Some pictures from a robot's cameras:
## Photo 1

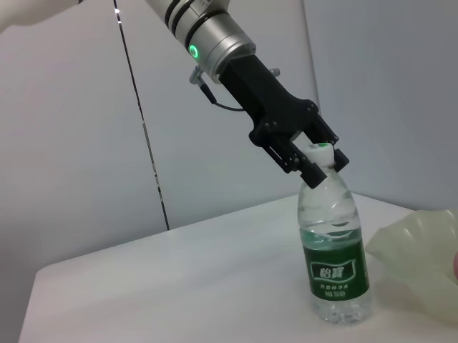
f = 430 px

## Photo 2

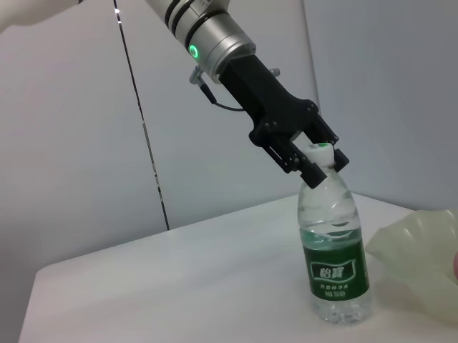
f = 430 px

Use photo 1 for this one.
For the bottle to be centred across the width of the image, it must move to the left.
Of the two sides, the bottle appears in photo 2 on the right.
